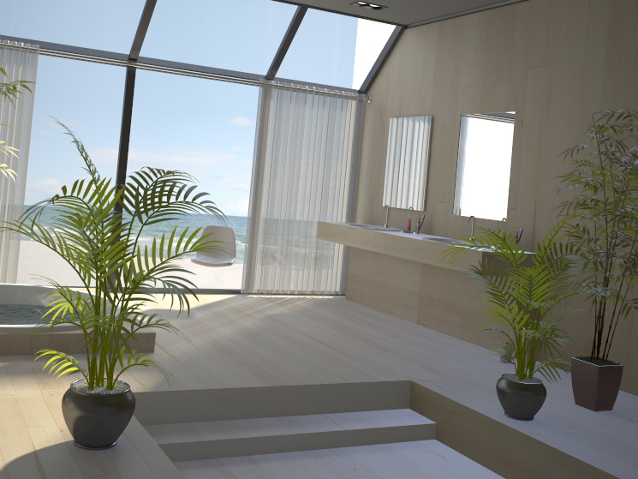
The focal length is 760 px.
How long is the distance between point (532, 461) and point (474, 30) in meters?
3.80

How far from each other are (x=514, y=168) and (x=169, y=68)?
3.13 m

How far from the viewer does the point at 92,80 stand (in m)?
16.3

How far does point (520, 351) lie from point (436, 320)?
237 cm

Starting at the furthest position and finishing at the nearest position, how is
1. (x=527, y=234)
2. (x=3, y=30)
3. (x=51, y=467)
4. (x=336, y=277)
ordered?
(x=3, y=30) → (x=336, y=277) → (x=527, y=234) → (x=51, y=467)

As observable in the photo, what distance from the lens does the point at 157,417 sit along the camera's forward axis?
4.02 meters

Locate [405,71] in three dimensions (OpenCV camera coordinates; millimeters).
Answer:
(840, -1622, 7270)

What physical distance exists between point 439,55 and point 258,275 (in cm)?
270

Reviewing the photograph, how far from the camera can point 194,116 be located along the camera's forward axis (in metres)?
17.2

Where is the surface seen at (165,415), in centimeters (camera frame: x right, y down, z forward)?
(-80, 91, 404)

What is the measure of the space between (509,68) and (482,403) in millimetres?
2841

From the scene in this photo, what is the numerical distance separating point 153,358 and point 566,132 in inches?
129

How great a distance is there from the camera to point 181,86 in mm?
17014

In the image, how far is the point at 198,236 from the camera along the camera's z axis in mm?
17467

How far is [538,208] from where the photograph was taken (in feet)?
18.9

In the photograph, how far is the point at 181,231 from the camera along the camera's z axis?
57.0 ft

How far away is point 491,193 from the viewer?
244 inches

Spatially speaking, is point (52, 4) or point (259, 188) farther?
point (52, 4)

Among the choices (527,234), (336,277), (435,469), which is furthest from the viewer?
(336,277)

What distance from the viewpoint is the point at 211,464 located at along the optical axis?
3.83 meters

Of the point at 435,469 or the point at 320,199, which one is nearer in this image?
the point at 435,469

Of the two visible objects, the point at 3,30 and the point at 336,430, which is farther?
the point at 3,30

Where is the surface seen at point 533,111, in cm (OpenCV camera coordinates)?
(163, -97, 581)
